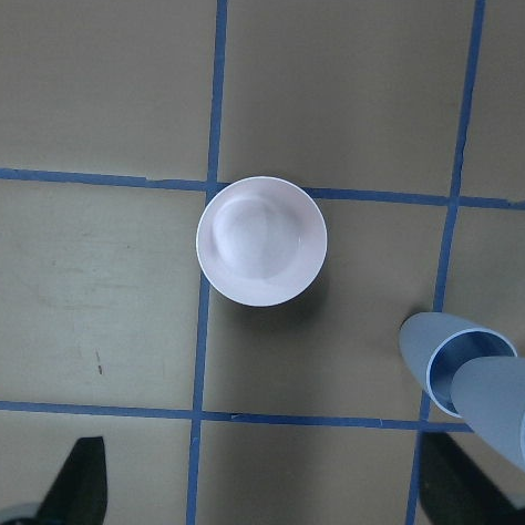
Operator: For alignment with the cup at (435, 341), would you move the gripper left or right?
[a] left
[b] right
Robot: [b]
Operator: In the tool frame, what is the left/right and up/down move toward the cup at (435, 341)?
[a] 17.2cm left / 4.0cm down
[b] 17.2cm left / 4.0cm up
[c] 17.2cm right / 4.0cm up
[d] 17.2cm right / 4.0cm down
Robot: [d]
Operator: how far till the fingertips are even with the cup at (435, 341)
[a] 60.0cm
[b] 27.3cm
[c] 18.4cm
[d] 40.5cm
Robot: [b]
